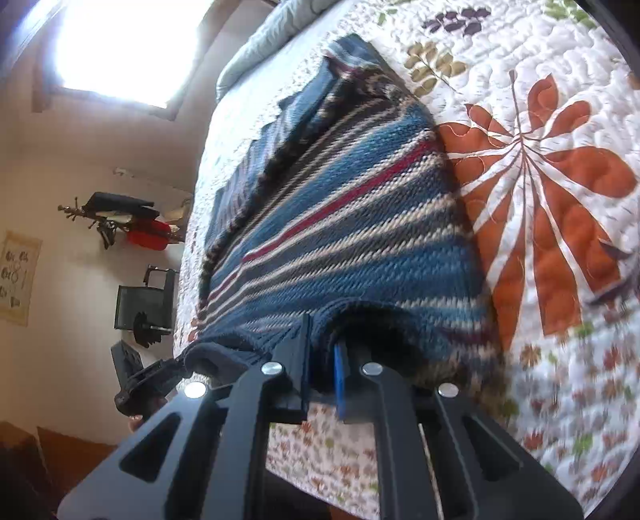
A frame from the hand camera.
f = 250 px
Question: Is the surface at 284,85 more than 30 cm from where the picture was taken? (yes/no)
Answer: Yes.

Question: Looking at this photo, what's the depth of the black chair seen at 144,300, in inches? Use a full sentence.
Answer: The black chair seen at 144,300 appears at a camera distance of 73.4 in.

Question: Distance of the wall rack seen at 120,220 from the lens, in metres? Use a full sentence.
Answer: The wall rack seen at 120,220 has a depth from the camera of 1.664 m.

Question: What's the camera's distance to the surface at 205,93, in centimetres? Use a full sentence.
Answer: The surface at 205,93 sits 161.7 cm from the camera.

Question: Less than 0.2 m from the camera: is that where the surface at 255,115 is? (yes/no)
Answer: No.

